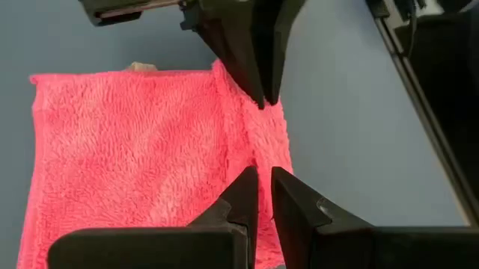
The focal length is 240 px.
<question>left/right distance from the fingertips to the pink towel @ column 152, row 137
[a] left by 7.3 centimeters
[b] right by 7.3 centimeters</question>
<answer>a</answer>
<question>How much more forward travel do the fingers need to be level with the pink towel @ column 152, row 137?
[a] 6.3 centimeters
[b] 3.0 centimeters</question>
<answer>a</answer>
